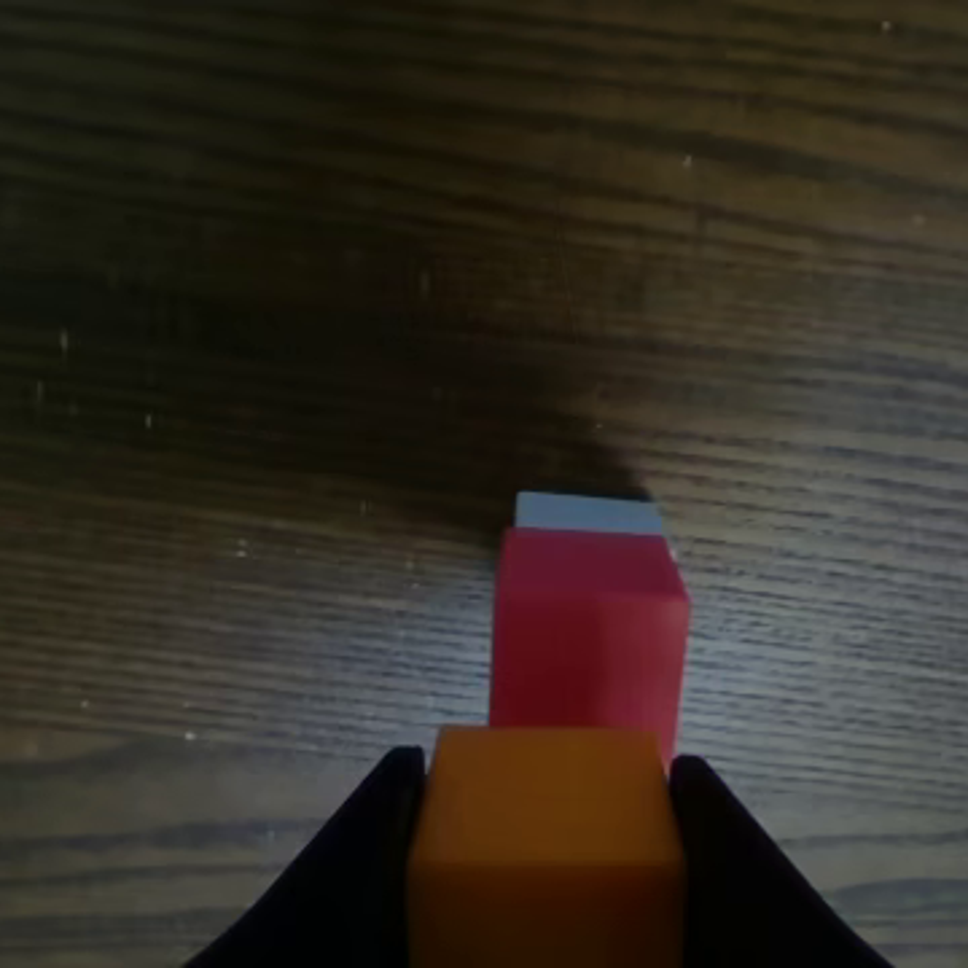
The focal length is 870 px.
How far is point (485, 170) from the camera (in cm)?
14.9
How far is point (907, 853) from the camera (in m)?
0.185
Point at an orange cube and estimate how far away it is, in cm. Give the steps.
Location: (544, 885)
Opposite edges: (412, 848), (678, 848)
Apparent span = 678 - 412 = 266 px
Real span ≈ 2.5 cm
Distance = focal length * real span / apparent span = 870 * 2.5 / 266 = 8.2 cm
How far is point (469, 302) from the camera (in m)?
0.155
